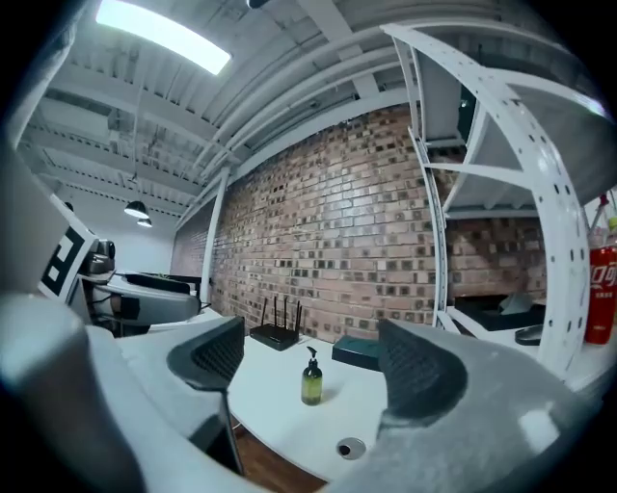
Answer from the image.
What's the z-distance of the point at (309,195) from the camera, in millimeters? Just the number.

1016

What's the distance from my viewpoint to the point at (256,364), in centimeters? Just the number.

48.9

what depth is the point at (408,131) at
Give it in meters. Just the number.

0.669

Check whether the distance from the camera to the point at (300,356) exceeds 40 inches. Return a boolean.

False

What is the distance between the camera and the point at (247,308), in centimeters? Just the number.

118.9

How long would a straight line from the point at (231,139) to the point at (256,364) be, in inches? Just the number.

80.9

